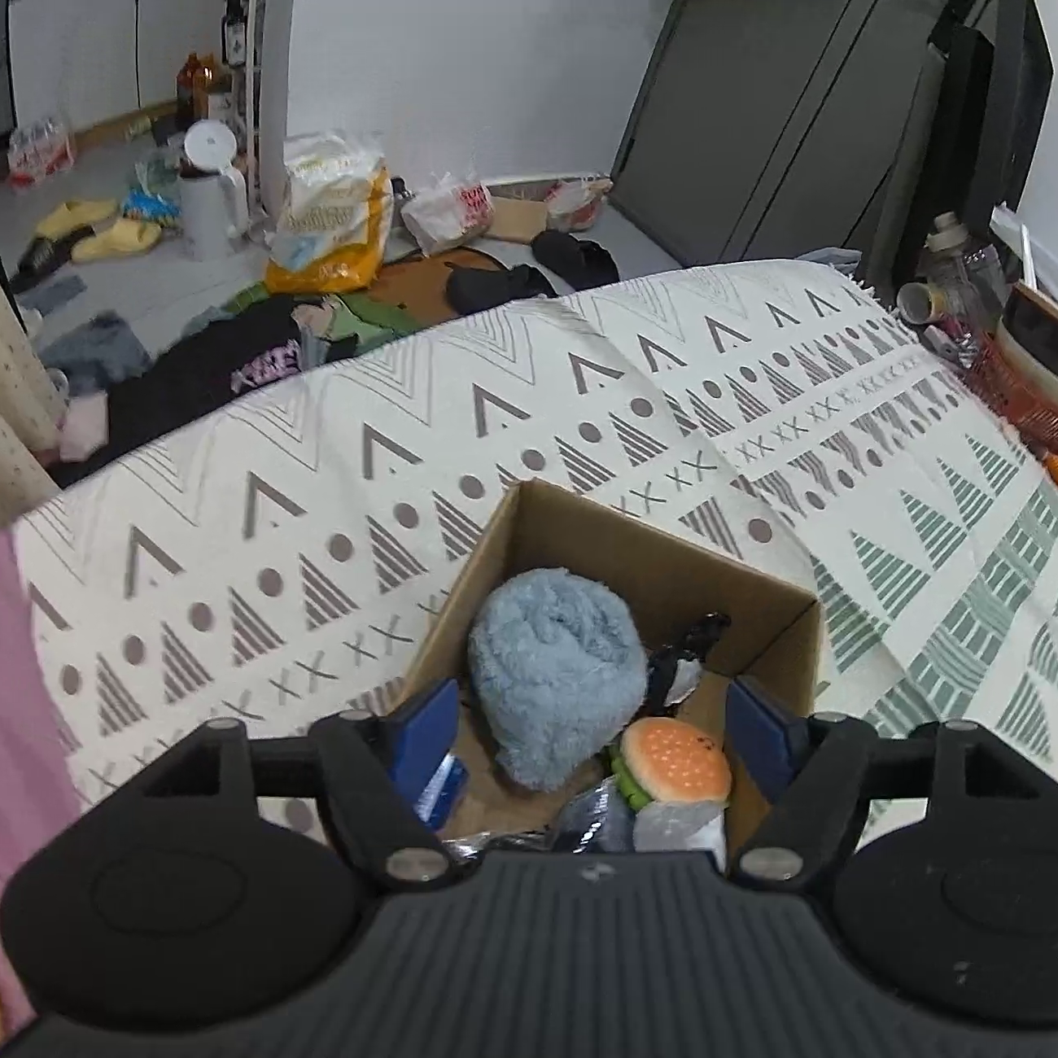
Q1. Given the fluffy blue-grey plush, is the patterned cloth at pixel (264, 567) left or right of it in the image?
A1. left

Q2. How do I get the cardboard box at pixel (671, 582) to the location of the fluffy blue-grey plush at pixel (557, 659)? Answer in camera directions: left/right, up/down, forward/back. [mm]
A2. 50 millimeters to the left, 29 millimeters down, 36 millimeters back

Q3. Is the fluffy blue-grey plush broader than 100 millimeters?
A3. nope

